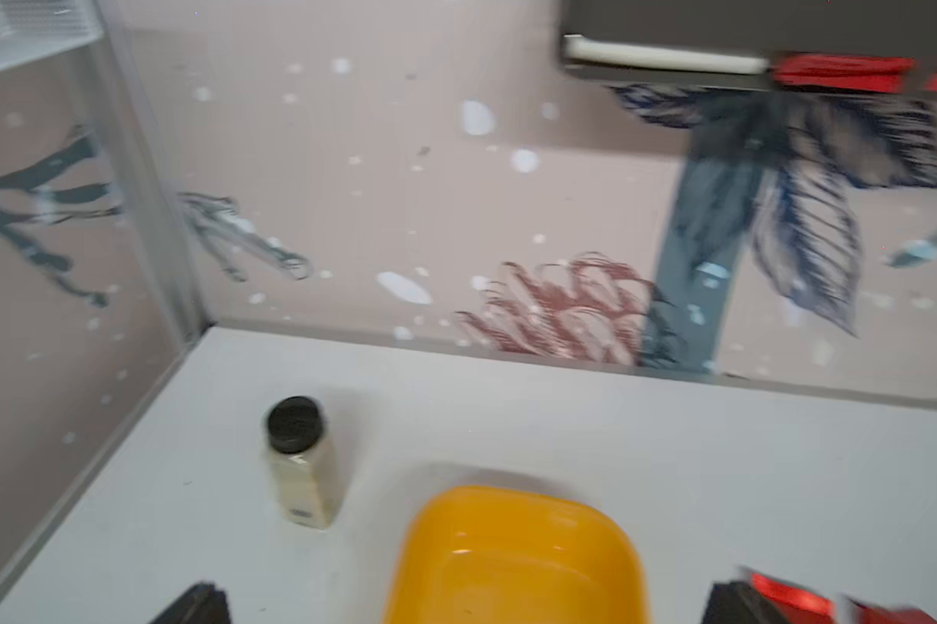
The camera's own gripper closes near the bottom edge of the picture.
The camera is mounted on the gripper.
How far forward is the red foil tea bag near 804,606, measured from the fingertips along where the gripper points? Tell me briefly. Roughly 185 millimeters.
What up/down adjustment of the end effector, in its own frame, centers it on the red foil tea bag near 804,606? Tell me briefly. The red foil tea bag near 804,606 is 266 millimeters down.
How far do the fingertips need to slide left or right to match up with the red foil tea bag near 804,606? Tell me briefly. 246 millimeters right, approximately.
